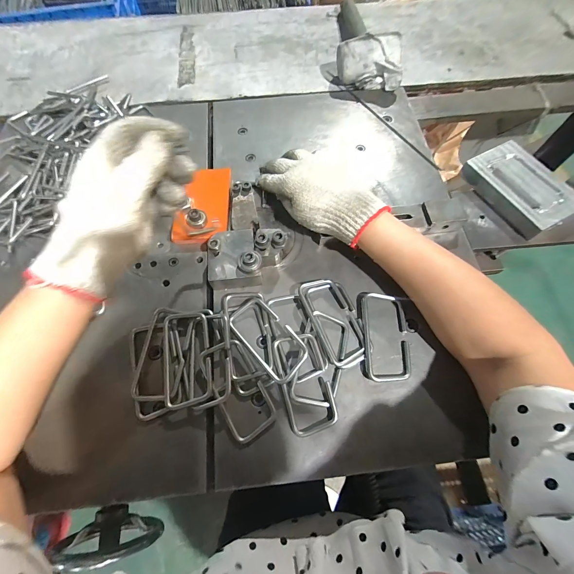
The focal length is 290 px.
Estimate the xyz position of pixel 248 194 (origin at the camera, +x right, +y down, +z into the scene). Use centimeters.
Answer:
(-5.5, -13.3, 41.4)

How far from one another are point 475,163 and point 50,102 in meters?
0.716

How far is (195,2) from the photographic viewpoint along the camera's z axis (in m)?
1.236

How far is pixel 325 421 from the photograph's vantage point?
0.316 meters

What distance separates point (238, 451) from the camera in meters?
0.304

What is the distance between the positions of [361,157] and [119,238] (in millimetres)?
387

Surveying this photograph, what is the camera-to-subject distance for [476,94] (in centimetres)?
54.0

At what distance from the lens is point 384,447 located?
0.306 metres

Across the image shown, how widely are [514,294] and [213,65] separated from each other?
2.104 metres

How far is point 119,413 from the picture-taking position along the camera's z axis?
313mm

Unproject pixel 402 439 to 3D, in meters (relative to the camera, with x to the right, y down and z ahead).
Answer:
(0.123, 0.163, 0.310)

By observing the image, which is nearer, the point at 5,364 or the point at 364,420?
the point at 5,364

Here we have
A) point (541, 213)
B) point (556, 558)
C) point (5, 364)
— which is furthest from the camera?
point (541, 213)

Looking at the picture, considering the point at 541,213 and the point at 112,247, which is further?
the point at 541,213

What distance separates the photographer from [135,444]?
0.305 m

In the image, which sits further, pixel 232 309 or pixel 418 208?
pixel 418 208

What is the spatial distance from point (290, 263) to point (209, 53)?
524mm

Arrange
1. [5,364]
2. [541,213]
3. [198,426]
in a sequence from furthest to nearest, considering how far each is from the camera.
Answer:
[541,213] > [198,426] > [5,364]

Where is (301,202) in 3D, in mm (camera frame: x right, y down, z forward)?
(18, -105, 359)

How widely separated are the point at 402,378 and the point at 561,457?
0.141 m

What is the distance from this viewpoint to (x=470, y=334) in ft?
0.957

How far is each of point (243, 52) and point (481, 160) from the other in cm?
50.9

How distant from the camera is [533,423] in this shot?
230mm
